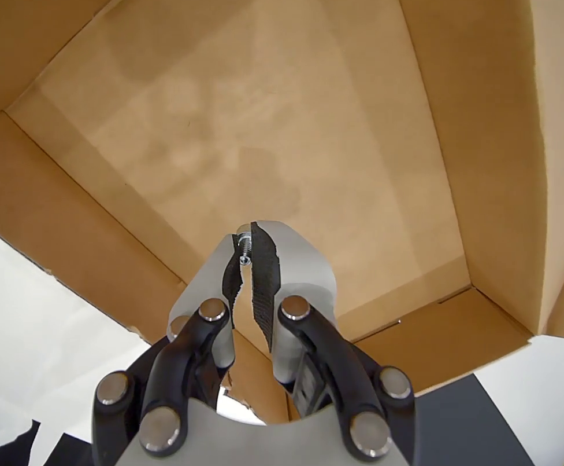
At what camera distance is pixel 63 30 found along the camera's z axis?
11.3cm

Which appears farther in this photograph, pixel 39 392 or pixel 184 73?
pixel 39 392

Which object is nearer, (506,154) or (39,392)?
(506,154)

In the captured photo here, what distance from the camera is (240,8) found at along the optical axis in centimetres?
13.0

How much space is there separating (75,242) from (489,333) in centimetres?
29.5

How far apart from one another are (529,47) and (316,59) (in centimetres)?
9.1

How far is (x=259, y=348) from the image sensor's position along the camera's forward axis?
25.2 cm

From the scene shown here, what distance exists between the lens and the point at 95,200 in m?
0.16

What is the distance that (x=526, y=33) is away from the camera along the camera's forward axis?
0.319 feet

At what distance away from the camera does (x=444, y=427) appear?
72.1 cm

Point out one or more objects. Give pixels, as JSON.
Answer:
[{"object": "small bolt", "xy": [244, 246]}]

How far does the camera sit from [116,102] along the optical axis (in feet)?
0.46

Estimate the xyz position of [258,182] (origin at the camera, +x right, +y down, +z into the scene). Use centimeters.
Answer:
(-1.7, -3.2, 17.6)

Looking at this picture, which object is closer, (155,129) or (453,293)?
(155,129)

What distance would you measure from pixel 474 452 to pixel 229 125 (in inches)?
36.78

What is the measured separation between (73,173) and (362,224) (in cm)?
18.7

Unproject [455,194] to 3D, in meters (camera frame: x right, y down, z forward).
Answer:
(0.118, -0.027, 0.195)

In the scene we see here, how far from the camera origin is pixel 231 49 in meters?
0.14
